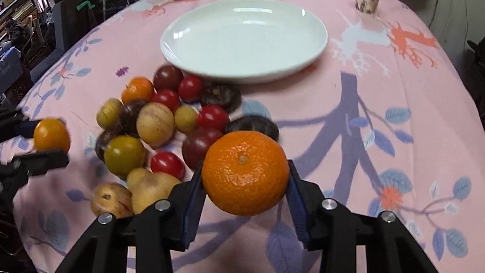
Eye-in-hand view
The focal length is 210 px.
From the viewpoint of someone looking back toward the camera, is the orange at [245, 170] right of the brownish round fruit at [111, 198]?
No.
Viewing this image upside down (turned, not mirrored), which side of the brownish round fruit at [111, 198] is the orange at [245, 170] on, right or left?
Left.
